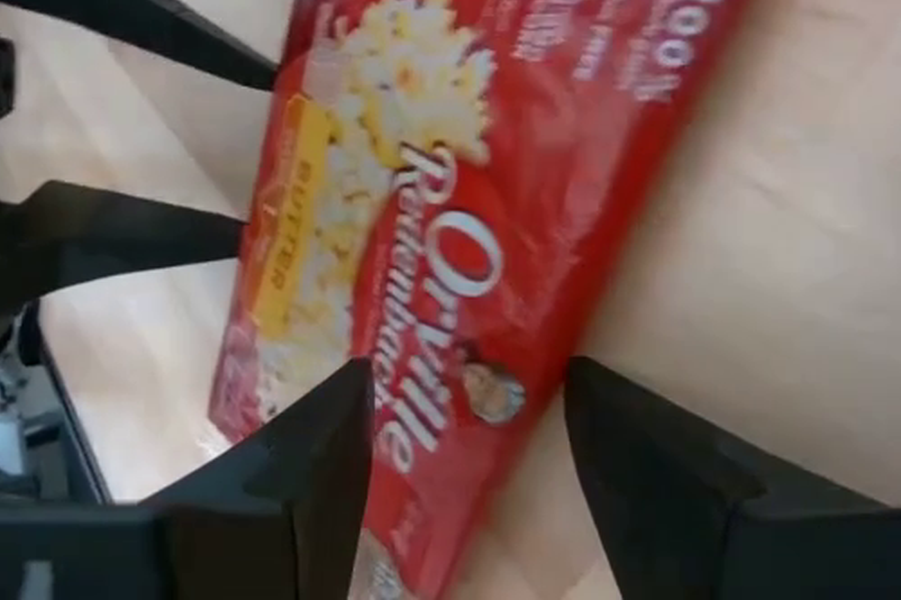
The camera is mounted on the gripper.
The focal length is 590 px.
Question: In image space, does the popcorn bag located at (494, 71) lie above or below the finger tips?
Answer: above

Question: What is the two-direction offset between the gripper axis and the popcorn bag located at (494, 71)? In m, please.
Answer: right: 0.002, up: 0.054

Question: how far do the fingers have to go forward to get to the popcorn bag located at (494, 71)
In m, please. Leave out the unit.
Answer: 0.012

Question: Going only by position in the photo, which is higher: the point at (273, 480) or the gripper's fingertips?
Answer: the gripper's fingertips

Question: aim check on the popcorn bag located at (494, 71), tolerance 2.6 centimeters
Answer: no

